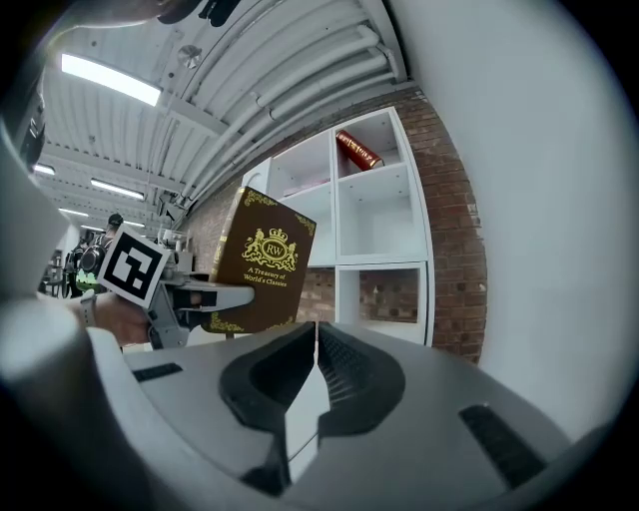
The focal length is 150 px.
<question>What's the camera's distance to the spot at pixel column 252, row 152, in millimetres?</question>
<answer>1531 mm or so.</answer>
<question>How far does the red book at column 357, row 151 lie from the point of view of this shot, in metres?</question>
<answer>About 0.507 m.</answer>
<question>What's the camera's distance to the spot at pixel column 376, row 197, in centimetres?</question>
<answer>Approximately 65.3 cm.</answer>
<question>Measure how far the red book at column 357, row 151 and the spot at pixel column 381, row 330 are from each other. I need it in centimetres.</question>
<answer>I get 68.5 cm.</answer>
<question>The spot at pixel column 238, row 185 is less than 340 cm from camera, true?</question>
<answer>Yes.</answer>
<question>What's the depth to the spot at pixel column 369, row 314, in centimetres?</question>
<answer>The depth is 71.5 cm.</answer>
